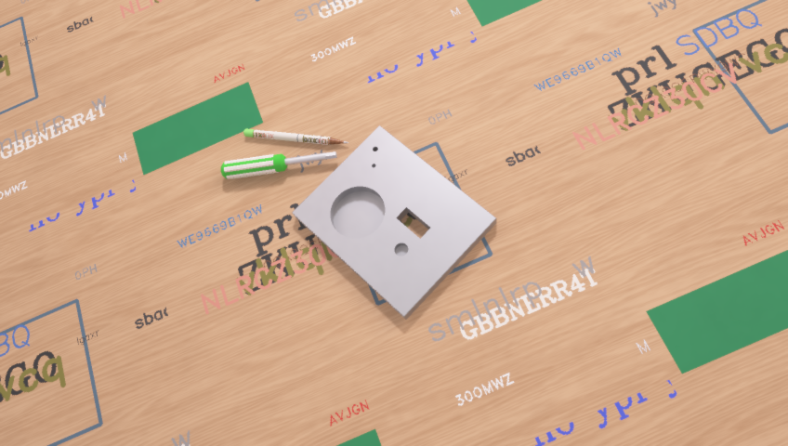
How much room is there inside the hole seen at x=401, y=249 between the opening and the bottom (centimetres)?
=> about 0.7cm
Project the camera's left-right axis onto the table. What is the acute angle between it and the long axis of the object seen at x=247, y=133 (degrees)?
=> about 11°
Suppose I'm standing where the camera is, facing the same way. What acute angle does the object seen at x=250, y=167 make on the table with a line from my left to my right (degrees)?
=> about 4°
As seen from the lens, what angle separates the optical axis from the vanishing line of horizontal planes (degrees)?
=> about 67°
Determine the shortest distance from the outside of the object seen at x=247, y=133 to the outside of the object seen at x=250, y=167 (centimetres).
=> about 1.2cm
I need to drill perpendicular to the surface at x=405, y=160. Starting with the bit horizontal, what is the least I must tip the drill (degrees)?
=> about 90°
